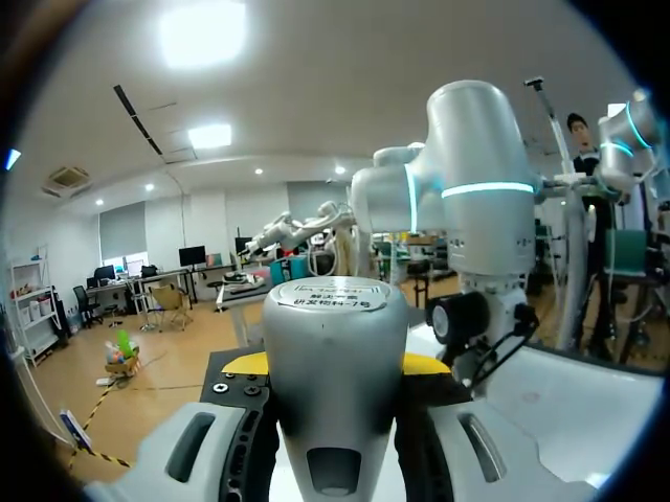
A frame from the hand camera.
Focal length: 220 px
The spot at (x=472, y=282) sits 19 cm from the camera.
The z-distance from the camera to the spot at (x=292, y=203) is 494 cm.
Between the spot at (x=165, y=150) and the spot at (x=444, y=283), the more distant from the lens is the spot at (x=444, y=283).
In this image, the depth of the spot at (x=388, y=110) is roughly 242 cm.
